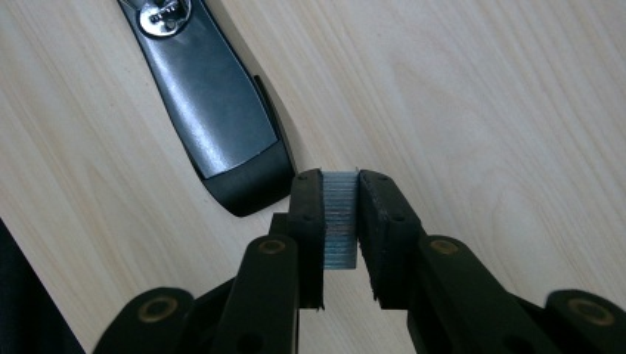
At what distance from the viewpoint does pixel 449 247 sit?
0.073m

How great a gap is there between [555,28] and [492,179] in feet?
0.265

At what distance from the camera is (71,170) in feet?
0.602

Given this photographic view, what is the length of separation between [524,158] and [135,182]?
0.696ft

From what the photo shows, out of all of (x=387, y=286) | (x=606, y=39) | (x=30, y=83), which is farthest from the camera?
(x=30, y=83)

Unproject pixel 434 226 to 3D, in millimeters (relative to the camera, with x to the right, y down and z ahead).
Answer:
(66, 26, 172)

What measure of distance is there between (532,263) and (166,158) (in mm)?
207

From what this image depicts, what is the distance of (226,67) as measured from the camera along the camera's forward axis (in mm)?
157

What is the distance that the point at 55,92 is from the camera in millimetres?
180

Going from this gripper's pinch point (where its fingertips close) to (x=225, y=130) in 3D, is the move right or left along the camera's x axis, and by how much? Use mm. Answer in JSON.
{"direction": "left", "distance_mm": 52}

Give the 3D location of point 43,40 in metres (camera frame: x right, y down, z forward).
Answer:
(-0.150, -0.077, 0.178)

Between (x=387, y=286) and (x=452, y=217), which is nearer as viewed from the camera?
(x=387, y=286)

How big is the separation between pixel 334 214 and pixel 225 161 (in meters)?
0.073

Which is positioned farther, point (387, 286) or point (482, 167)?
point (482, 167)

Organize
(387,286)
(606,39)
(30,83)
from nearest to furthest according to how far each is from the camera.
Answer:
(387,286) < (606,39) < (30,83)

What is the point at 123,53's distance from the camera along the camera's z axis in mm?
175

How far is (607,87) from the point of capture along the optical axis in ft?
0.524

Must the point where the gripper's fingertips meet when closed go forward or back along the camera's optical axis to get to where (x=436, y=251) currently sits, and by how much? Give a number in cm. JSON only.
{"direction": "back", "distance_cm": 4.1}

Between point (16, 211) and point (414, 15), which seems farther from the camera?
point (16, 211)

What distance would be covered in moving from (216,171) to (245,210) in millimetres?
25

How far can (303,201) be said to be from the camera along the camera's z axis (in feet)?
0.287

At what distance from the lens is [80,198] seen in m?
0.184

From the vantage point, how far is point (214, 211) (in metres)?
0.179

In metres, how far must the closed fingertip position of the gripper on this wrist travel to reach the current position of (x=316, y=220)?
0.035

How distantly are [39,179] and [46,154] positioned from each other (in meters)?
0.016

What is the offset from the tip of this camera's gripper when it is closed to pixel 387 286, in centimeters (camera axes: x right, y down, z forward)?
(1.0, 1.9, -3.3)

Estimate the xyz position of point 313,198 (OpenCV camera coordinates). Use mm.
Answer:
(1, 6, 89)
